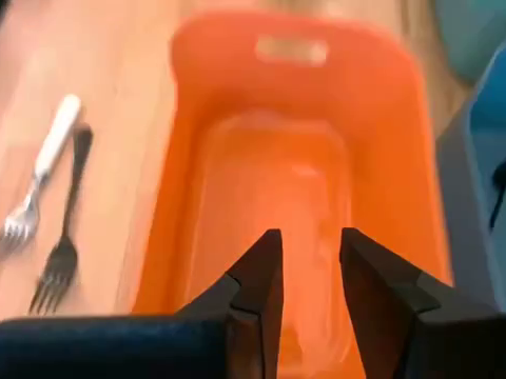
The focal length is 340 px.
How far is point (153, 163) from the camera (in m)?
0.323
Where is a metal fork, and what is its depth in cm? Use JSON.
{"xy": [16, 233], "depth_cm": 28.6}
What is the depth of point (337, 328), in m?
0.276
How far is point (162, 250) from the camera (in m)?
0.246
